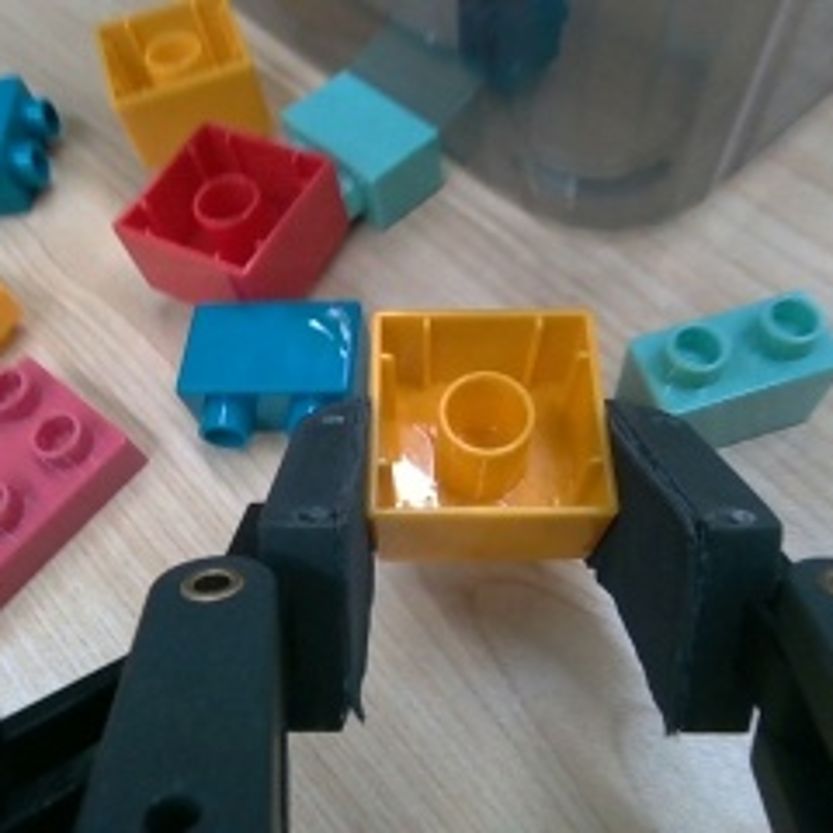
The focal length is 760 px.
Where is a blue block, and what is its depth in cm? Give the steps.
Pixel: (265, 362)
Opposite edges: (177, 377), (354, 368)
Span in pixels = sqrt((354 - 177)^2 + (377 - 368)^2) = 177 px
True span: about 3.1 cm
Distance = focal length * true span / span in pixels = 760 * 3.1 / 177 = 13.3 cm
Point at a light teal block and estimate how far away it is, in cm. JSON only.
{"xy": [734, 362], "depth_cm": 11.9}
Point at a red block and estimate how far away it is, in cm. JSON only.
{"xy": [227, 213], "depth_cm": 15.0}
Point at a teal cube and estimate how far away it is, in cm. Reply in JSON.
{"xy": [369, 144], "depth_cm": 15.8}
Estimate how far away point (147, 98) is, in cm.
16.0
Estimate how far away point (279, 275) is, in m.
0.143
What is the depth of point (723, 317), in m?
0.122
